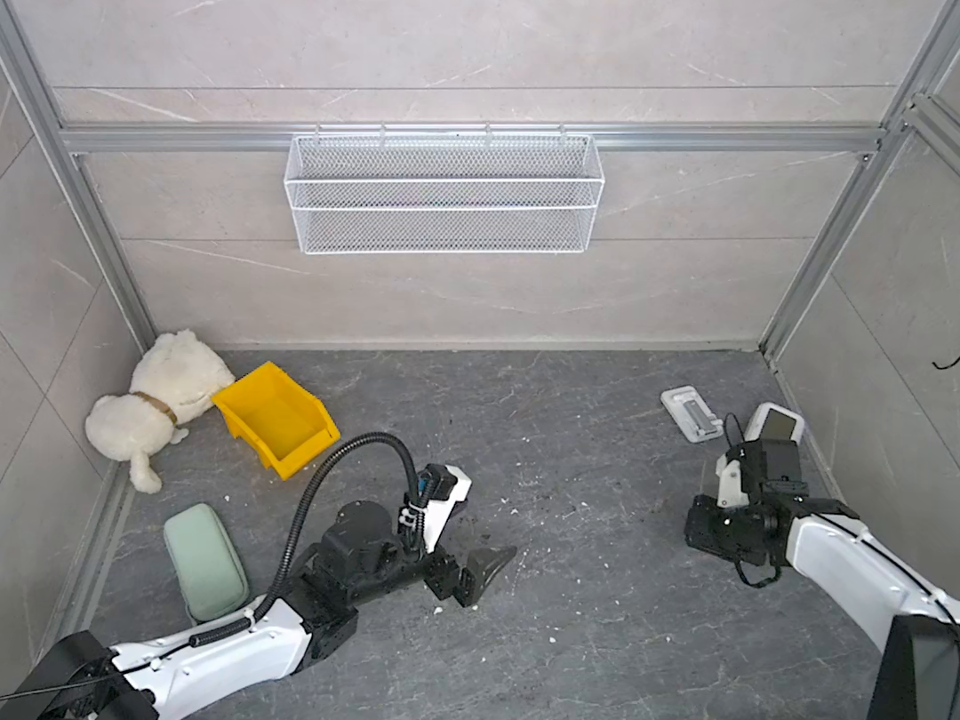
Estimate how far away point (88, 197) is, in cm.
99.2
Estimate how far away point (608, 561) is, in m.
0.960
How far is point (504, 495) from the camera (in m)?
1.028
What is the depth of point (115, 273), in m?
1.097
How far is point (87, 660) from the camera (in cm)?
45.5
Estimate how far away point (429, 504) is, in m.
0.679
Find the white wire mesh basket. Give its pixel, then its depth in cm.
(354, 201), 90.5 cm
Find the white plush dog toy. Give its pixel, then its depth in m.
(175, 376), 1.073 m
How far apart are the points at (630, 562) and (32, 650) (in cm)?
86.5
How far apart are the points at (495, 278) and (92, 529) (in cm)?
79.9
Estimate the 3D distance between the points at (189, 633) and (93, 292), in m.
0.757
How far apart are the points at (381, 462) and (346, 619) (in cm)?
44.1
